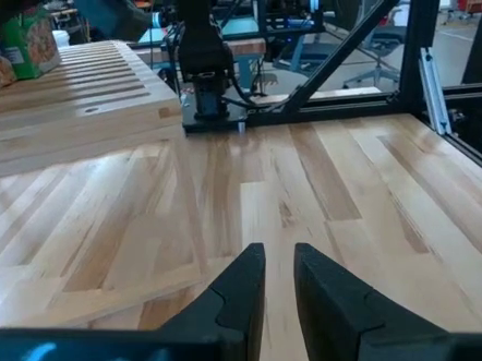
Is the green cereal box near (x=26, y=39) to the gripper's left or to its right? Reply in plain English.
To reach the green cereal box near (x=26, y=39), the hand has to go left.

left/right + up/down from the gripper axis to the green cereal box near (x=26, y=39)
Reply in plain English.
To line the gripper up with the green cereal box near (x=26, y=39) in its own frame, it should move 0.214 meters left and 0.083 meters up.

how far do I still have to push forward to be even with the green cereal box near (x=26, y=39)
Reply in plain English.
The along-axis distance from the fingertips to the green cereal box near (x=26, y=39) works out to 0.249 meters.

